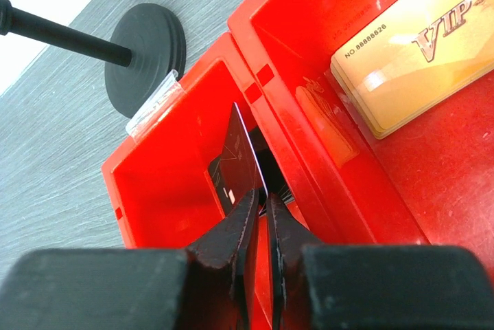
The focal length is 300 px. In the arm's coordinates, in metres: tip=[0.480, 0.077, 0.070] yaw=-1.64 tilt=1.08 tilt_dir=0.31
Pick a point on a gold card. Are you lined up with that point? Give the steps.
Gold card: at (435, 42)
Spot straight below the gripper: (308, 197)
Error right in the image ≈ 0.077 m
Error up in the image ≈ 0.077 m
Image right, in the arm's axes = (cos(yaw), sin(yaw)) = (cos(-1.64), sin(-1.64)) = (-0.069, -0.998)
Image up, in the arm's axes = (-sin(yaw), cos(yaw)) = (0.998, -0.069)
Move = error right * image right + error up * image up = 0.077 * (-0.069, -0.998) + 0.077 * (0.998, -0.069) = (0.072, -0.082) m
Goal = tip + move = (0.480, 0.077) + (0.072, -0.082) = (0.552, -0.005) m
Distance to move = sqrt(0.072^2 + (-0.082)^2) = 0.109 m
Lined up (within 0.02 m)? 0.109 >= 0.02, so no
